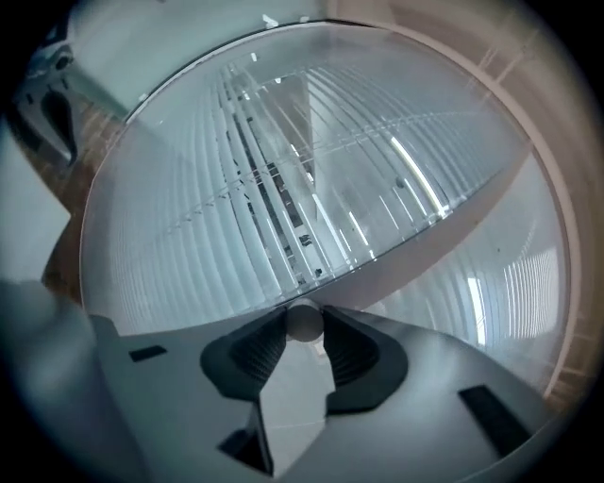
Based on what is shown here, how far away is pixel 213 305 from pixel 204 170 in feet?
0.651

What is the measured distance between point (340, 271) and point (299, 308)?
0.053m

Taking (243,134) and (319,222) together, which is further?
(243,134)

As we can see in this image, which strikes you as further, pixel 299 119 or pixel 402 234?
pixel 299 119

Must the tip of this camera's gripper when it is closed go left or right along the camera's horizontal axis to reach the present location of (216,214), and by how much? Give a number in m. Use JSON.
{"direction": "left", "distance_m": 0.105}

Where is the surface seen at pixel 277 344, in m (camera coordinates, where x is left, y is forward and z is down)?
(0.019, 0.094, 0.081)

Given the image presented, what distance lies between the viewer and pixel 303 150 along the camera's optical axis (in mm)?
175

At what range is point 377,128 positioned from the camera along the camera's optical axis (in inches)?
6.58

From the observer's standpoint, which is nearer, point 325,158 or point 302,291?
point 302,291

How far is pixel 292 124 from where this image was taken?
0.618ft

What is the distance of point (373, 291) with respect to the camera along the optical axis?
11.4 cm

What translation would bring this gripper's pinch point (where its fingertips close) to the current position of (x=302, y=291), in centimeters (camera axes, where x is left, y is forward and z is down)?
(-0.6, 2.7, -0.2)

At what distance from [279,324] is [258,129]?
0.892ft

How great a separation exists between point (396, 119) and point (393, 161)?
0.315 ft

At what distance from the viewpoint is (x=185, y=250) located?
6.44 inches

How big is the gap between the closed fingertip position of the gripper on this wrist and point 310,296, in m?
0.021

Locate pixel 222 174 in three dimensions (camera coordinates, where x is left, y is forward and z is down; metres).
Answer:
(0.116, 0.179, -0.093)

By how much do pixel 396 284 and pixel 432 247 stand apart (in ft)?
0.185

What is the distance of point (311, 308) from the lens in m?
0.105

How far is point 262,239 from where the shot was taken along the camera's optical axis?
0.153 m

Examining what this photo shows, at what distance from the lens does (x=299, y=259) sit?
14.3cm

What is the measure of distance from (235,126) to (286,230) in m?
0.229

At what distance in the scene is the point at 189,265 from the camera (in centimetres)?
15.9

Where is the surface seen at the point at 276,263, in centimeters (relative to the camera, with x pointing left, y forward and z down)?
(2.8, 14.5, 2.5)

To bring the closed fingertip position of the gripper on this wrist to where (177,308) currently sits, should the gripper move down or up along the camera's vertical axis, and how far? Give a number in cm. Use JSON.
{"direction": "down", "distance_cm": 4.2}
